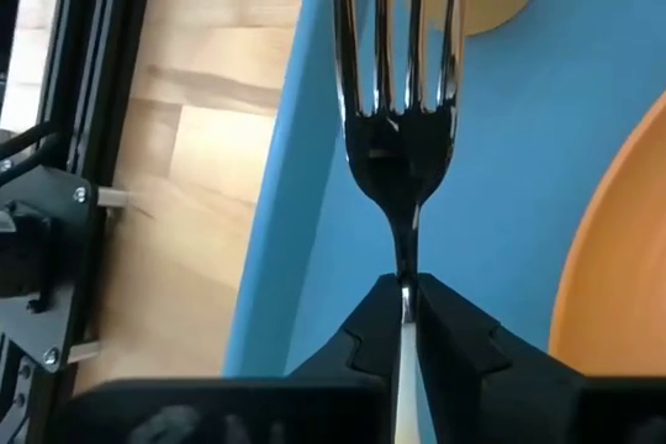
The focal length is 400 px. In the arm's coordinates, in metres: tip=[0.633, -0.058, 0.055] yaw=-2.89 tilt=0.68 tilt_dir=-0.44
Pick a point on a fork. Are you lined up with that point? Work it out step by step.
Fork: at (401, 147)
Spot straight below the gripper: (474, 275)
Offset right in the image ≈ 0.009 m, ignoring height (the point only appears left of the landing spot because of the viewpoint)
Offset up in the image ≈ 0.034 m
Image right, in the arm's axes = (cos(yaw), sin(yaw)) = (cos(-2.89), sin(-2.89)) = (-0.969, -0.249)
Image up, in the arm's axes = (-sin(yaw), cos(yaw)) = (0.249, -0.969)
Move = offset right × image right + offset up × image up = 0.009 × (-0.969, -0.249) + 0.034 × (0.249, -0.969) = (0.000, -0.035) m
New position = tip + move = (0.633, -0.058) + (0.000, -0.035) = (0.633, -0.093) m
Length of the move = √(0.000² + (-0.035)²) = 0.035 m
Lined up (within 0.02 m)? 0.035 ≥ 0.02, so no
